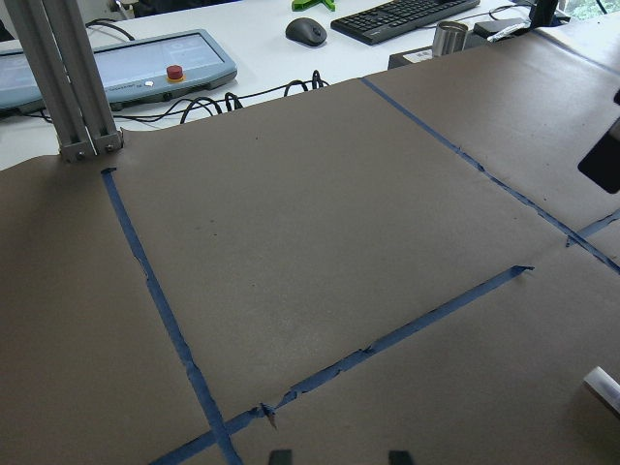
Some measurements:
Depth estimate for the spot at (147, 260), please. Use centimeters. about 43.3 centimeters
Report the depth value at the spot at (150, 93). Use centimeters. about 80.7 centimeters
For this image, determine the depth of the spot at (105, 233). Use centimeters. about 45.6 centimeters
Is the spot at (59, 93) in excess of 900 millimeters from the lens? no
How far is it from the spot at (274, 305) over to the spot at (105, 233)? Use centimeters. about 19.6 centimeters
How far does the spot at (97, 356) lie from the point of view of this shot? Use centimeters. about 36.0 centimeters
